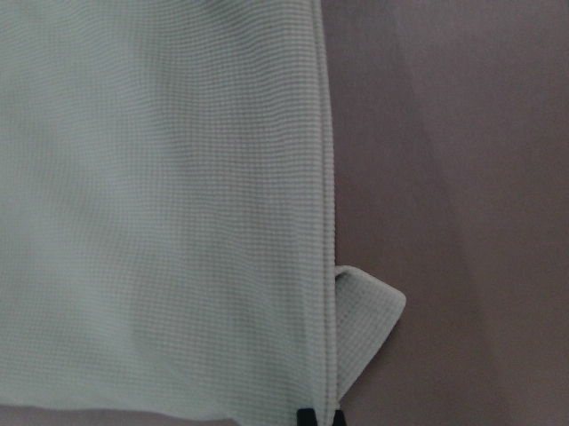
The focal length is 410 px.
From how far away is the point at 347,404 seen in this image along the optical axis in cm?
18.1

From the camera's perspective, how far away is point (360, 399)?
0.180 meters

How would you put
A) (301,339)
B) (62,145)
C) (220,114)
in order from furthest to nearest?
(62,145) → (220,114) → (301,339)

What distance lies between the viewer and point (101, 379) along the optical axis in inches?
7.22

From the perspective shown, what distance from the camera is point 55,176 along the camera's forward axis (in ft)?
0.650

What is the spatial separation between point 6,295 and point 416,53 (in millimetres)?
221

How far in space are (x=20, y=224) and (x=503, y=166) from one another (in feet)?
0.729

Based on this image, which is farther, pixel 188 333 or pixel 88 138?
pixel 88 138

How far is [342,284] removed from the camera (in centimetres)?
16.3

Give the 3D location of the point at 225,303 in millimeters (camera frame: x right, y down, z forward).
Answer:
(-25, 38, 169)

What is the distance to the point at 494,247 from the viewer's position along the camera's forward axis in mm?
164

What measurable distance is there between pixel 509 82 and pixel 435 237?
0.067 meters

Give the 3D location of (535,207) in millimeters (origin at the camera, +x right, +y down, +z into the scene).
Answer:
(97, -2, 159)

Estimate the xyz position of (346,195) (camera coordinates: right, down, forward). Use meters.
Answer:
(0.026, -0.007, 0.176)

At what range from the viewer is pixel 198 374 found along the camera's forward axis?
0.168m

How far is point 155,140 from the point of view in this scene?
182mm

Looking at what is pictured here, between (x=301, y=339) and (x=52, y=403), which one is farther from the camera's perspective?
(x=52, y=403)

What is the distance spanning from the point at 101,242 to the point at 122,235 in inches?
0.42

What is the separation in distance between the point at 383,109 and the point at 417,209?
0.144ft

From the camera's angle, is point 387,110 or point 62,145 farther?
point 62,145

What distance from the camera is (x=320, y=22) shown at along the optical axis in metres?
0.160

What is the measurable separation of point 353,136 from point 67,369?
16.7 cm

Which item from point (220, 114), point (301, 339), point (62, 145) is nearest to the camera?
point (301, 339)
